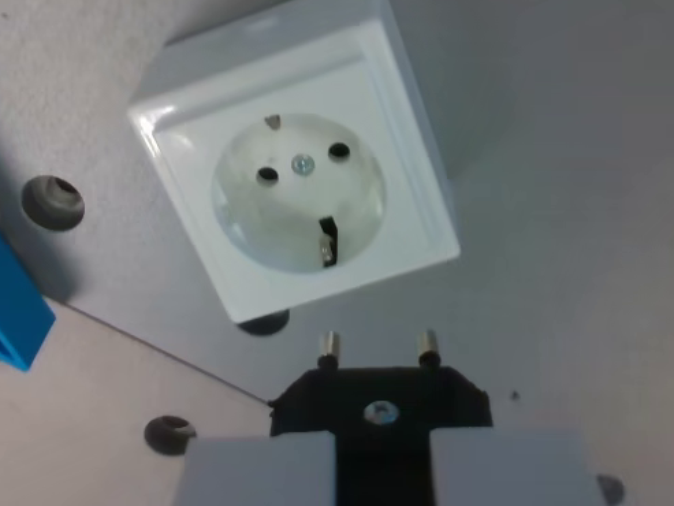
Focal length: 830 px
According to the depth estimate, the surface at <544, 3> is 217 mm from the camera.
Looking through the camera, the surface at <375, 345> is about 269 mm away.
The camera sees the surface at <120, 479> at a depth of 299 mm.
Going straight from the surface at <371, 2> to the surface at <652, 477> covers 198 mm.
